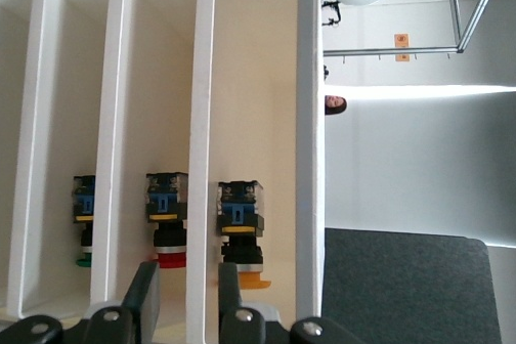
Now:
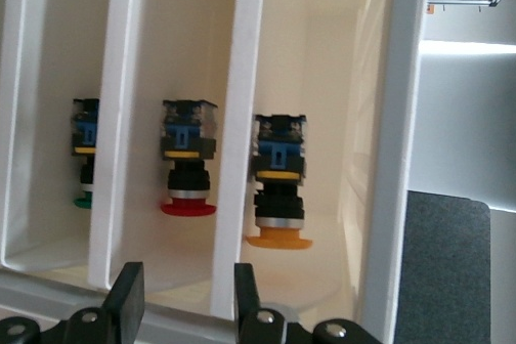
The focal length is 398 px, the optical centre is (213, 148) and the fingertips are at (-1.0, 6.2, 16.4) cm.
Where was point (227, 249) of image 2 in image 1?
[196, 291]
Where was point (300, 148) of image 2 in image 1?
[254, 207]
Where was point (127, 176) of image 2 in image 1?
[119, 238]
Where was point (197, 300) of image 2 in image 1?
[177, 338]
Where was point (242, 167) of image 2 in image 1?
[203, 225]
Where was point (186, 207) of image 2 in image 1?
[170, 260]
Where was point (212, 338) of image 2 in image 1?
out of view
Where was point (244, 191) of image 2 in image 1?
[206, 244]
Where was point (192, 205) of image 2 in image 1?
[175, 258]
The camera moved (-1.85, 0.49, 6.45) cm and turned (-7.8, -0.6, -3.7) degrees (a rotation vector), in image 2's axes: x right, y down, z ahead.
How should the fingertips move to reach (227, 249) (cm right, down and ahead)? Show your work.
Match in image 1: (196, 291)
Lens distortion: small
With the camera's turn undone = (196, 291) rotated by (7.8, 0.6, 3.7) degrees = (194, 231)
Disparity in x = 194 − 227 = -33 px
Pixels from centre = 194 − 213 = -19 px
Depth = (focal length × move right − pixels from centre × move ahead) / disparity = (398 × (-1.85) − (-19) × 6.45) / (-33) = (-736.3 − (-122.55)) / (-33) = -613.75 / (-33) = 18.6 cm
Right of the camera = (x − centre x) × depth / focal length = (227 − 213) × 18.6 / 398 = 0.7 cm
Down from the camera = (y − centre y) × depth / focal length = (249 − 148) × 18.6 / 398 = 4.7 cm
From the fingertips = (right, down, depth) − fingertips = (0.7, 4.7, 18.6) − (-1.0, 6.2, 16.4) = (1.7, -1.5, 2.2) cm
Between the fingers? no
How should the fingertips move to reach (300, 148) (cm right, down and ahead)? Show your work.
Match in image 1: (254, 207)
Lens distortion: small
With the camera's turn undone = (254, 207) rotated by (7.8, 0.6, 3.7) degrees = (256, 155)
Disparity in x = 256 − 300 = -44 px
Pixels from centre = 256 − 213 = 43 px
Depth = (focal length × move right − pixels from centre × move ahead) / disparity = (398 × (-1.85) − 43 × 6.45) / (-44) = (-736.3 − 277.35) / (-44) = -1013.65 / (-44) = 23.0 cm
Right of the camera = (x − centre x) × depth / focal length = (300 − 213) × 23.0 / 398 = 5.0 cm
Down from the camera = (y − centre y) × depth / focal length = (148 − 148) × 23.0 / 398 = 0.0 cm
From the fingertips = (right, down, depth) − fingertips = (5.0, 0.0, 23.0) − (-1.0, 6.2, 16.4) = (6.0, -6.2, 6.6) cm
Between the fingers? no
